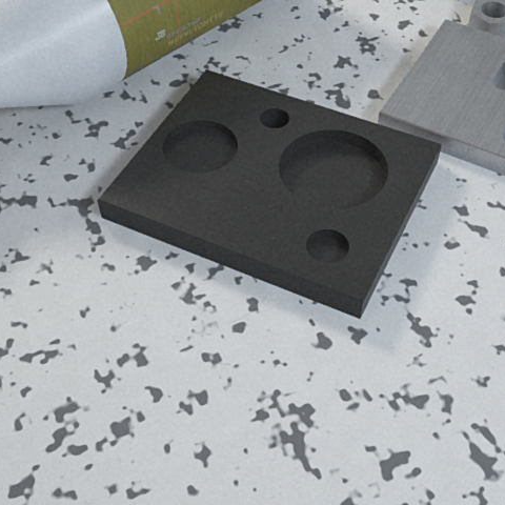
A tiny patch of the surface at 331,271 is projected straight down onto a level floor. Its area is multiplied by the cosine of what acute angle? roughly 0 deg
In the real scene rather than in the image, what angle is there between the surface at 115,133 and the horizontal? roughly 0 deg
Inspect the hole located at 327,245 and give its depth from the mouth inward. roughly 0.4 cm
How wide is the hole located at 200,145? roughly 2.9 cm
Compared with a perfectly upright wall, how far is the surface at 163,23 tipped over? roughly 4 deg
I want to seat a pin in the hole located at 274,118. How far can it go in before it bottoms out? roughly 0.7 cm
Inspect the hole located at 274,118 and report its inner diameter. roughly 1.2 cm
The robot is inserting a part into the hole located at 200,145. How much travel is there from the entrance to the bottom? roughly 0.4 cm
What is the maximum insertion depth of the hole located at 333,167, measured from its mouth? roughly 0.7 cm
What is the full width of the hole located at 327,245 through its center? roughly 1.5 cm
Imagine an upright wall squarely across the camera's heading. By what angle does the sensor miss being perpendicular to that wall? roughly 38 deg
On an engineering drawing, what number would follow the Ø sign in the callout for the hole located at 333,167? roughly 4.1 cm
